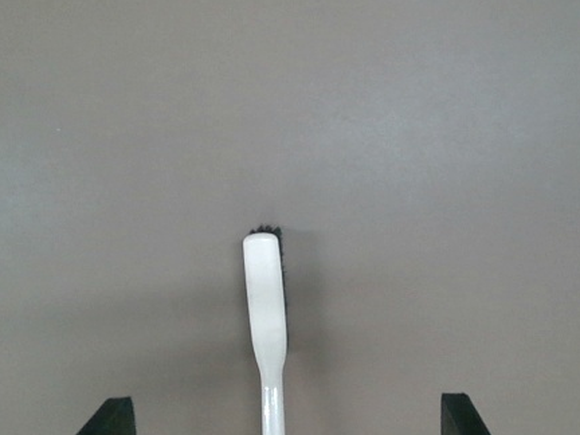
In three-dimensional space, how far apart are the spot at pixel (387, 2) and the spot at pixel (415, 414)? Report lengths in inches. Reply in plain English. The direct distance between the spot at pixel (387, 2) and the spot at pixel (415, 414) works out to 18.6 inches.
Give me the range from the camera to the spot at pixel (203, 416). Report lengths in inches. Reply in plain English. The camera sees the spot at pixel (203, 416) at a depth of 24.5 inches.
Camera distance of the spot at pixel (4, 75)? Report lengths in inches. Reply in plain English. The spot at pixel (4, 75) appears at a camera distance of 24.5 inches.
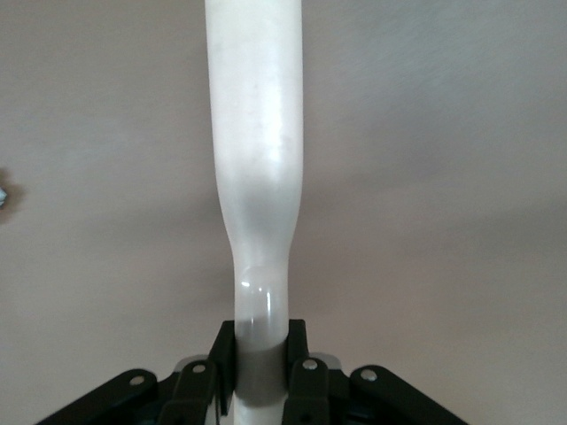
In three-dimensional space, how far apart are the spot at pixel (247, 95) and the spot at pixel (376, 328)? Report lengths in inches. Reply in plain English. The direct distance between the spot at pixel (247, 95) and the spot at pixel (376, 328) works out to 9.5 inches.
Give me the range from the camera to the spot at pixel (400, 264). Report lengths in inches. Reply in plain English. The camera sees the spot at pixel (400, 264) at a depth of 11.2 inches.
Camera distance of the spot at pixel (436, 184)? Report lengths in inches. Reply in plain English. The spot at pixel (436, 184) appears at a camera distance of 10.4 inches.
